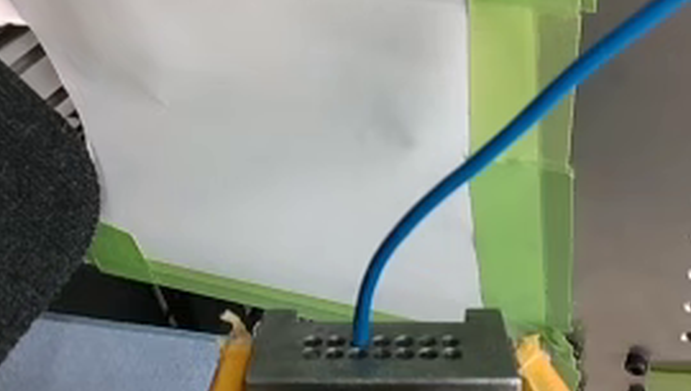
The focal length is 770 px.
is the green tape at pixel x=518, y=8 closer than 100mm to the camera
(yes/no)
No.
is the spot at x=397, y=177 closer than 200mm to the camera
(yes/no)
No.
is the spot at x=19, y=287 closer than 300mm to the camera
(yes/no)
No.
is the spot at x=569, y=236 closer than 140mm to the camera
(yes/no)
No.
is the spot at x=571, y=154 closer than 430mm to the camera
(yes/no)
Yes.
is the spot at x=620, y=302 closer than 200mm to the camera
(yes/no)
No.
